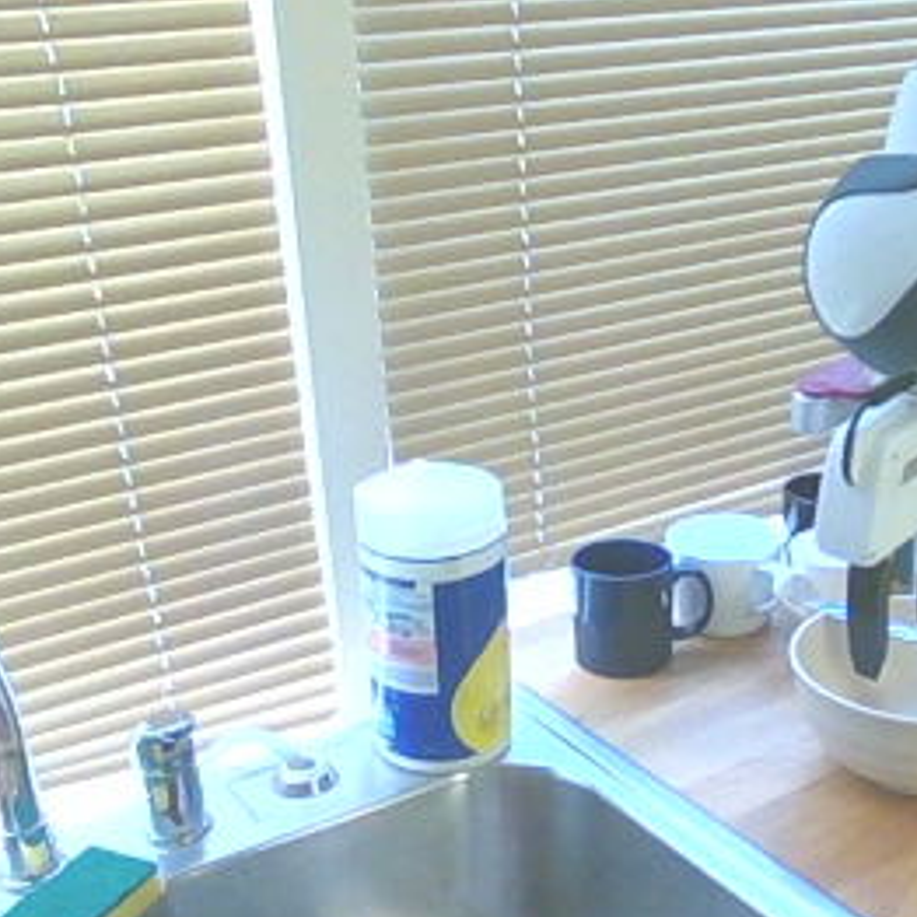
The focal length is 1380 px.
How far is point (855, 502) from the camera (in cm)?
74.5
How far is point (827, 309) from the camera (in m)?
0.648
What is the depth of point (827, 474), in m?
0.753
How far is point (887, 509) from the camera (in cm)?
75.4
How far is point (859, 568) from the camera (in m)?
0.806
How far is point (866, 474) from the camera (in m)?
0.738
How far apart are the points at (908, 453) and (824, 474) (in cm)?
4.9
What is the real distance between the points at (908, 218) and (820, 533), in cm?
21.4
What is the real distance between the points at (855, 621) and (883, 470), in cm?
12.6
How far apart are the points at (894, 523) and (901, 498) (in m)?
0.014
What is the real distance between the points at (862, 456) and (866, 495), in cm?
2.1
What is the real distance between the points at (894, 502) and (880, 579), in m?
0.059
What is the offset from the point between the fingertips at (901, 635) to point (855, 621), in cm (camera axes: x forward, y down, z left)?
-4.4, -1.0, 4.1
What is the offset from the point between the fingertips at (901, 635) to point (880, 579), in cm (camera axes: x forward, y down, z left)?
-7.5, -3.6, 3.5
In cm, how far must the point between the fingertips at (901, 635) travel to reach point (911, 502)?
12.8
